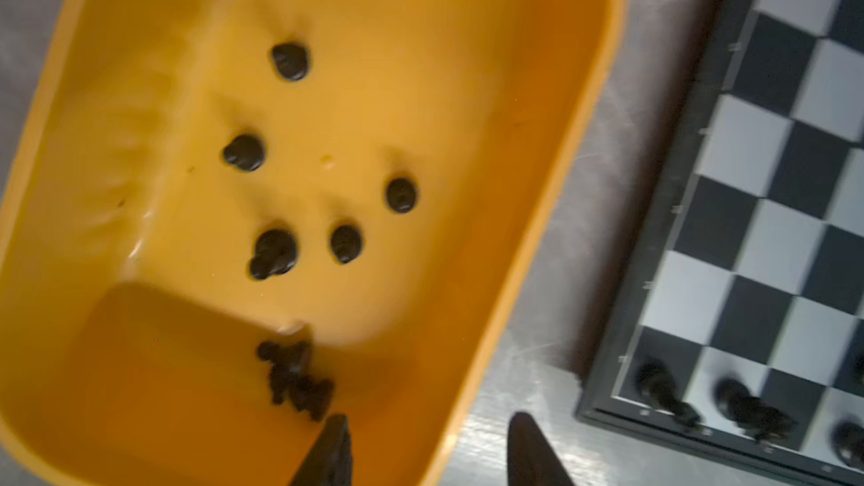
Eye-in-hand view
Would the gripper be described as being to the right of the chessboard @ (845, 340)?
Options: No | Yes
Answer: No
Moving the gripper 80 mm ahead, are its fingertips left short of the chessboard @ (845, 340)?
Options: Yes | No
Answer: Yes
